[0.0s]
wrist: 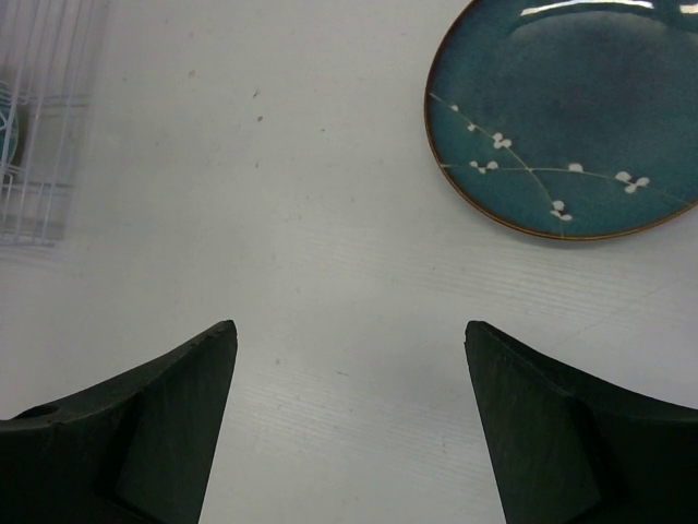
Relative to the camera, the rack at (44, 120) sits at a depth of 0.533 metres.
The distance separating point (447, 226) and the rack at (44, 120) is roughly 0.525 metres.
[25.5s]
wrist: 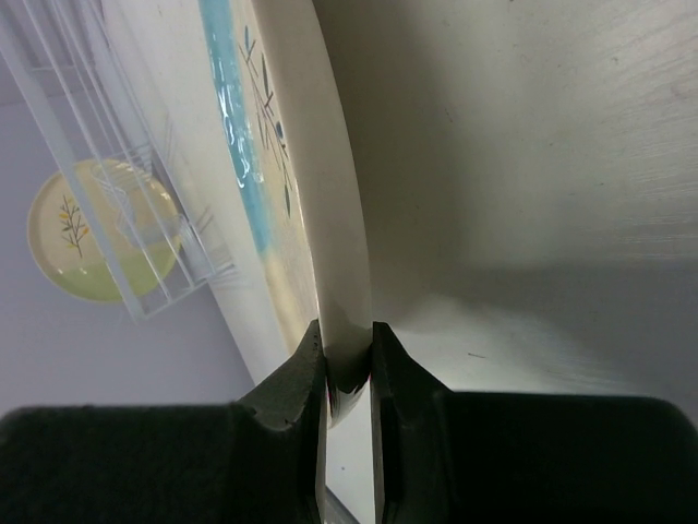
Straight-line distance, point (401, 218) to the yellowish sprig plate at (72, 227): 0.625 metres.
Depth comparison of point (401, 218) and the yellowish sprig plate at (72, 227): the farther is the yellowish sprig plate at (72, 227).
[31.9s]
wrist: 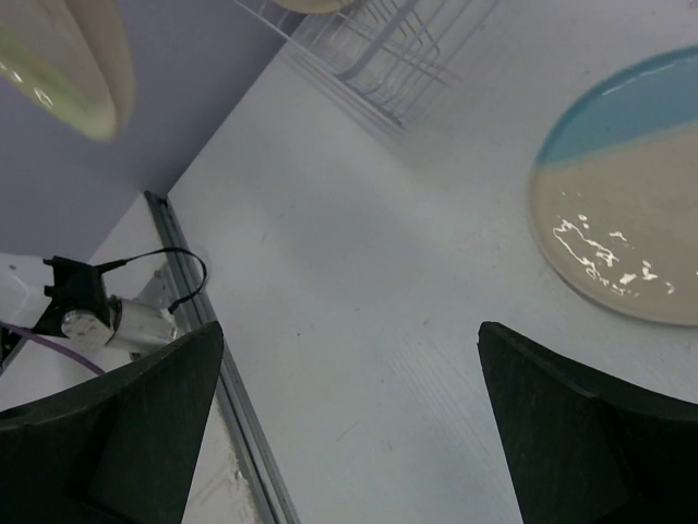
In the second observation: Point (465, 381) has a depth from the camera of 0.173 metres.
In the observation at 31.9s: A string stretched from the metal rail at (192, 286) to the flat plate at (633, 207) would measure 0.516 metres.
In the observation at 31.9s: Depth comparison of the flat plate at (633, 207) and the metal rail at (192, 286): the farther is the metal rail.
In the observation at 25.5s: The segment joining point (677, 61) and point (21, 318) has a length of 0.880 metres.
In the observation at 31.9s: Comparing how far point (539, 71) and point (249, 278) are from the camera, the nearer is point (539, 71).
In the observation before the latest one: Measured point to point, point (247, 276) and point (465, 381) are 0.329 metres apart.
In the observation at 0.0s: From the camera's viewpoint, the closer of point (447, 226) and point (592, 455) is point (592, 455).
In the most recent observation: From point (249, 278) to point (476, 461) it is 0.335 metres.
